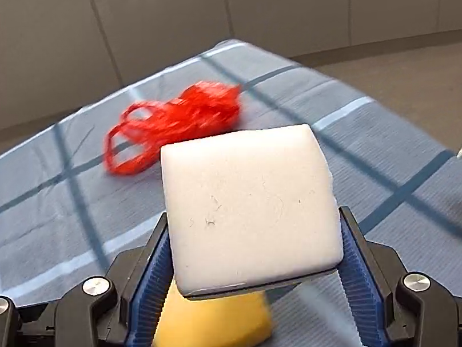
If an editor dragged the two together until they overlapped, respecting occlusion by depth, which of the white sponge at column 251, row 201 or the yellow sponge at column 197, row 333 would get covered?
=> the yellow sponge
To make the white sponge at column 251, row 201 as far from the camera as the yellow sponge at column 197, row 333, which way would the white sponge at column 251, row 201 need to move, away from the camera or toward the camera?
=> away from the camera
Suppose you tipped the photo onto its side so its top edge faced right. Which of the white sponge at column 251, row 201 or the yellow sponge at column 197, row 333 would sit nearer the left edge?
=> the yellow sponge
